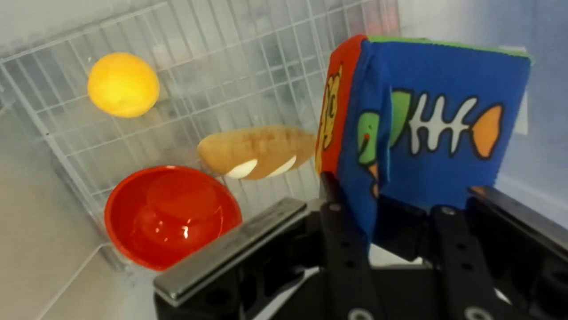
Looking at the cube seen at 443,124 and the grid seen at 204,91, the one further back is the grid.
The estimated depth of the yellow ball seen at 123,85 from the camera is 31.0cm.
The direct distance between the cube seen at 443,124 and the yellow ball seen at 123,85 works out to 28.7cm.
